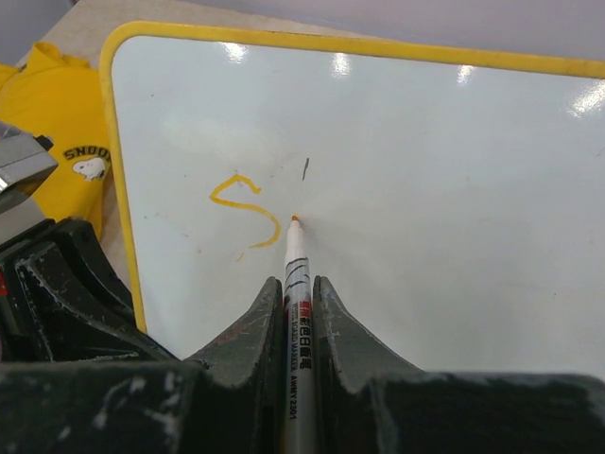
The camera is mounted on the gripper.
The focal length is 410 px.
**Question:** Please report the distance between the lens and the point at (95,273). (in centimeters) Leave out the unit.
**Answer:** 26.2

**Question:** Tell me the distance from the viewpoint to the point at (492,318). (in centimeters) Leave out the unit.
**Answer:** 19.7

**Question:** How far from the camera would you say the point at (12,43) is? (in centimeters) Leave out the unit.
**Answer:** 61.9

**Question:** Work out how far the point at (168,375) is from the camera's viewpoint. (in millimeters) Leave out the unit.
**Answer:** 34

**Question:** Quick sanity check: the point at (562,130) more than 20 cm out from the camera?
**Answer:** no

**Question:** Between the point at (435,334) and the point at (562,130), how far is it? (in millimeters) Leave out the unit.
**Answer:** 113

